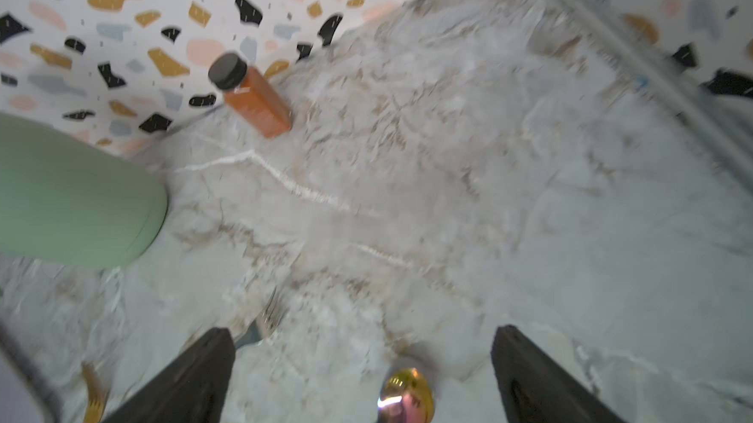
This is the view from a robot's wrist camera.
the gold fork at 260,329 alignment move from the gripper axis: Left: 0.106m and down: 0.168m
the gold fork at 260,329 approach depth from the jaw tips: 0.131m
